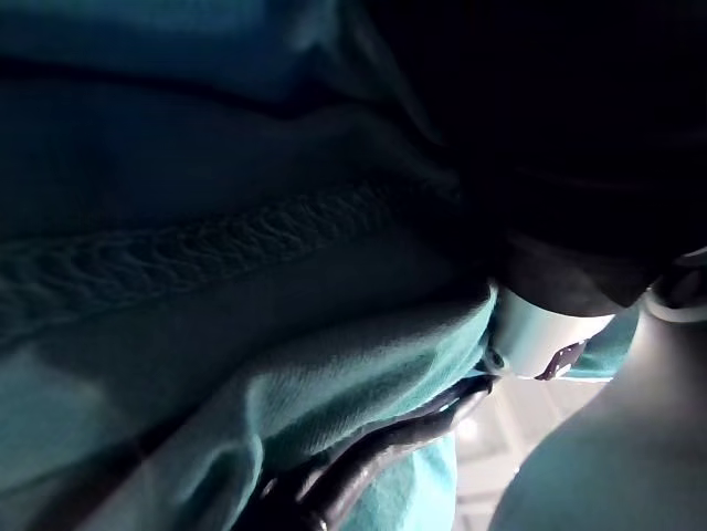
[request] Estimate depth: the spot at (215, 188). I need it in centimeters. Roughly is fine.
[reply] Maybe 6 cm.
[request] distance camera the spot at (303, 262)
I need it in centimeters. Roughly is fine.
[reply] It's about 7 cm away.
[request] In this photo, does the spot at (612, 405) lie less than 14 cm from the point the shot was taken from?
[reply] yes
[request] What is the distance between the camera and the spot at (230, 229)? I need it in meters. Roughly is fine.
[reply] That's 0.06 m.
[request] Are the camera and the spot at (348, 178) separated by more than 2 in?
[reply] yes
